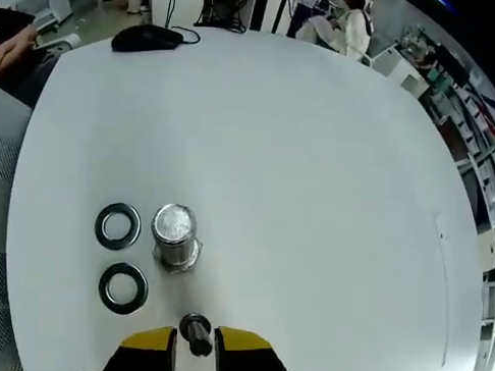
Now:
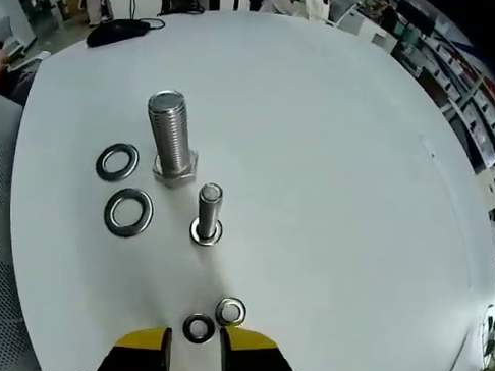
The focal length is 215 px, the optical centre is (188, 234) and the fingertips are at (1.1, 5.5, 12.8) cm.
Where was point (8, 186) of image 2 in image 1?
[10, 178]
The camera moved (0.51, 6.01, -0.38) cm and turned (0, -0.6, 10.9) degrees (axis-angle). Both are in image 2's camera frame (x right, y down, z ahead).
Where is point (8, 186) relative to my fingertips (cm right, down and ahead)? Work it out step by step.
Match in image 1: (10, 178)
Lens distortion: too large to triangulate
Estimated depth ~ 18.4 cm
Right of the camera ~ -21.5 cm
Down from the camera ~ -5.8 cm
Offset = (right, down, depth) - fingertips = (-21.5, -5.8, 18.4) - (1.1, 5.5, 12.8) = (-22.6, -11.3, 5.6) cm
Between the fingers? no
